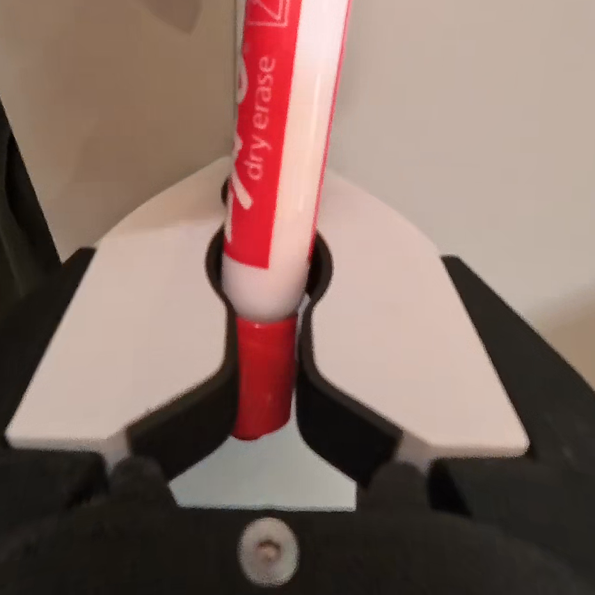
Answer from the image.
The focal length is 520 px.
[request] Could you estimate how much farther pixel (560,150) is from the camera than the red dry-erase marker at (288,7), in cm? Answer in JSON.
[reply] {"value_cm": 9.7}
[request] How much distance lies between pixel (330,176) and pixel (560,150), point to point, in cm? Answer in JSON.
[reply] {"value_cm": 9.8}
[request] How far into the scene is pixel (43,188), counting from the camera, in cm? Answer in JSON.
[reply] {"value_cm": 16.8}
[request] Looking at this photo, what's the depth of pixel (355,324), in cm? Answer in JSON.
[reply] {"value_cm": 8.5}
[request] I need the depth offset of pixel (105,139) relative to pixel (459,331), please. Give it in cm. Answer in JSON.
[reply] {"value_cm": 7.9}
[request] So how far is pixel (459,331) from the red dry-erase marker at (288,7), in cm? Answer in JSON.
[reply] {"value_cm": 5.7}
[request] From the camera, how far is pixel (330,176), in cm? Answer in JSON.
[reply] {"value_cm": 11.7}
